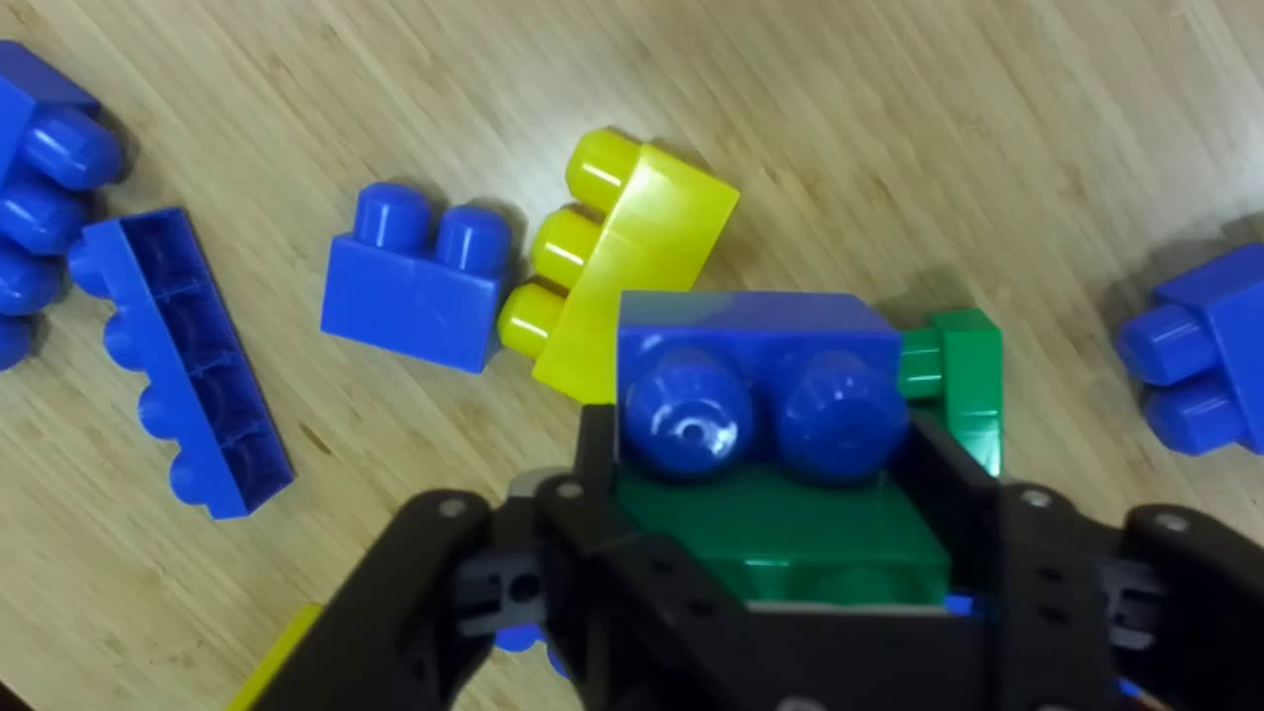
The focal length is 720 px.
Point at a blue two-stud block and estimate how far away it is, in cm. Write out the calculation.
Location: (1191, 344)
Opposite edges: (1190, 271), (1190, 454)
Size in pixels = 454 - 271 = 183 px
Actual size: about 6.6 cm
Depth = focal length * actual size / size in pixels = 720 * 6.6 / 183 = 26.0 cm
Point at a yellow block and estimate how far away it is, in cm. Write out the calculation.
Location: (638, 253)
Opposite edges: (547, 383), (667, 154)
Size in pixels = sqrt((667 - 547)^2 + (383 - 154)^2) = 259 px
Actual size: about 9.3 cm
Depth = focal length * actual size / size in pixels = 720 * 9.3 / 259 = 25.9 cm
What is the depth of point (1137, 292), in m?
0.27
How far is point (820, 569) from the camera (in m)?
0.12
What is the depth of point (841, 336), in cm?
14.8
